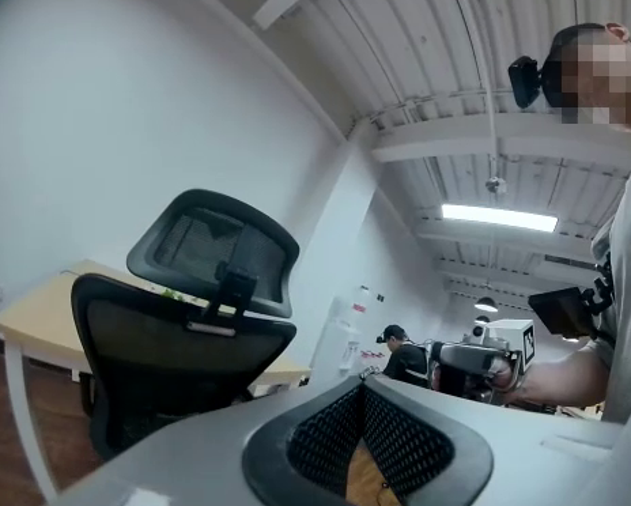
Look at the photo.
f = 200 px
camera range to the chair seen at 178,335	13.5 in.
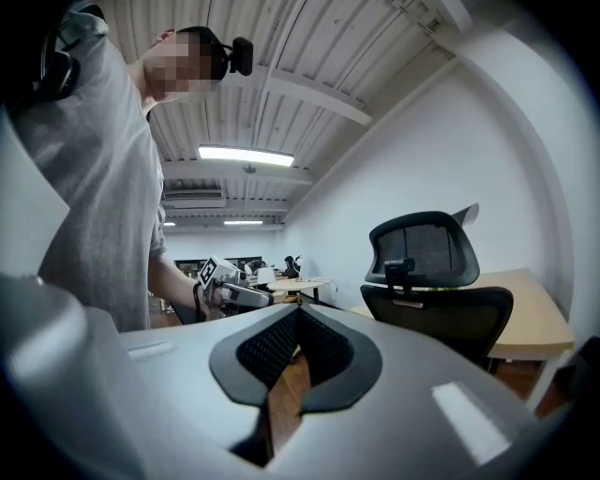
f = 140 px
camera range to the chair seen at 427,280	9.6 in.
